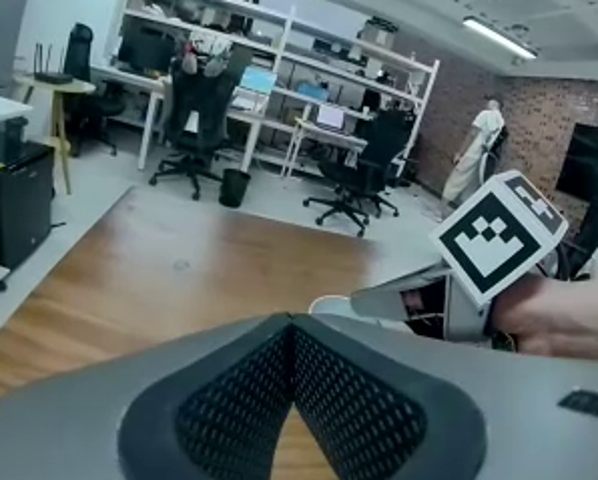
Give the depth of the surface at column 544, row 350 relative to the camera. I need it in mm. 196 millimetres
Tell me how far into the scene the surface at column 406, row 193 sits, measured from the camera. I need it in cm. 469.0 centimetres
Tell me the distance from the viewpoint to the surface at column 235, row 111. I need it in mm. 2313 millimetres
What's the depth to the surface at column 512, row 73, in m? 3.744 metres
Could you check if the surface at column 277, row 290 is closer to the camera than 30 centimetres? No
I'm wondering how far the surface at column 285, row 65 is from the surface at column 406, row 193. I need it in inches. 113.0 inches
